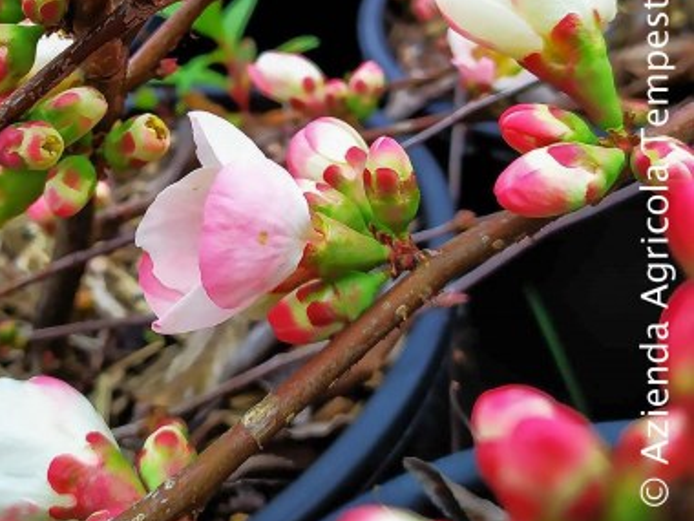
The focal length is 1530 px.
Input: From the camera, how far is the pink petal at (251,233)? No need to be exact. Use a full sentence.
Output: The camera sees the pink petal at (251,233) at a depth of 21 centimeters.
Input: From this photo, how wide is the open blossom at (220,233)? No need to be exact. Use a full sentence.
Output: The real-world width of the open blossom at (220,233) is close to 3 centimeters.
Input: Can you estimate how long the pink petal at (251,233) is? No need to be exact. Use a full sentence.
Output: The real-world length of the pink petal at (251,233) comes to approximately 2 centimeters.
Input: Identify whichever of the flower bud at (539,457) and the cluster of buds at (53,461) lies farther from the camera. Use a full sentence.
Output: Ranking the flower bud at (539,457) and the cluster of buds at (53,461) by depth, the farther comes out as the cluster of buds.
